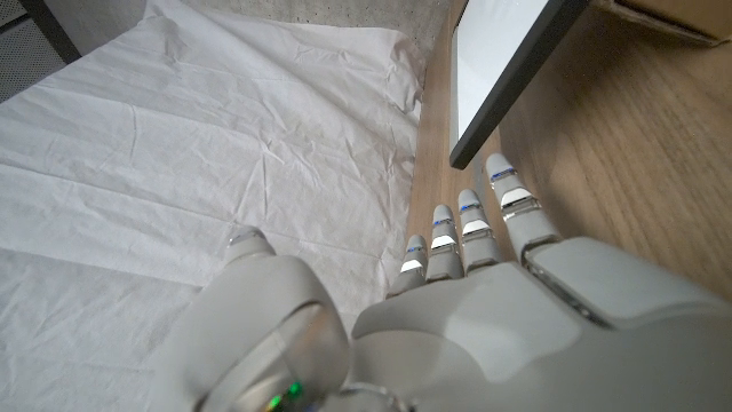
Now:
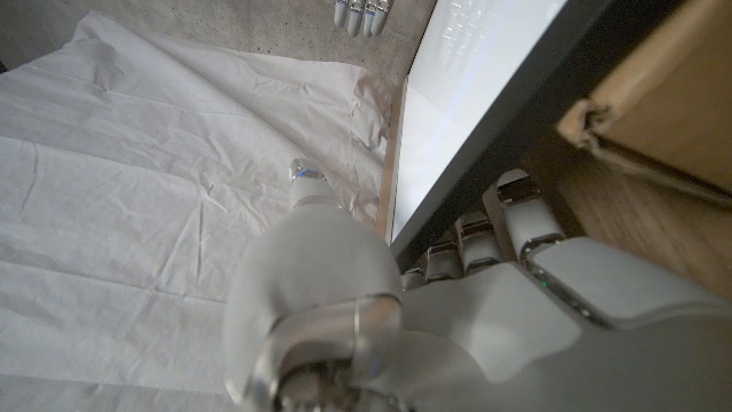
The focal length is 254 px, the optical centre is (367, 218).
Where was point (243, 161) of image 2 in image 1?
[293, 122]
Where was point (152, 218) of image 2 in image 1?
[226, 166]
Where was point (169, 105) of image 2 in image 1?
[228, 73]
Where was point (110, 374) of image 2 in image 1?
[210, 280]
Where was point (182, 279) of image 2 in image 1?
[254, 216]
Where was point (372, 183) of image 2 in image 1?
[407, 144]
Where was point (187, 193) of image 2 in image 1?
[250, 148]
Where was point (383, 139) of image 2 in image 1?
[418, 102]
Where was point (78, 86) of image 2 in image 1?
[154, 58]
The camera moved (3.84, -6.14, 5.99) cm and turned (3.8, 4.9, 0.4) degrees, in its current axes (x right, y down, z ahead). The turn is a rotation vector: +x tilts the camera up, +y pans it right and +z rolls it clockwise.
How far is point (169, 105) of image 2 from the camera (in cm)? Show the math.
In image 1: (228, 73)
Lens distortion: small, but non-square pixels can throw off triangulation
Estimated depth ≈ 60.2 cm
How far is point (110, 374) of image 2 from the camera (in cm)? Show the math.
In image 1: (210, 280)
Lens distortion: small, but non-square pixels can throw off triangulation
Estimated depth ≈ 32.4 cm
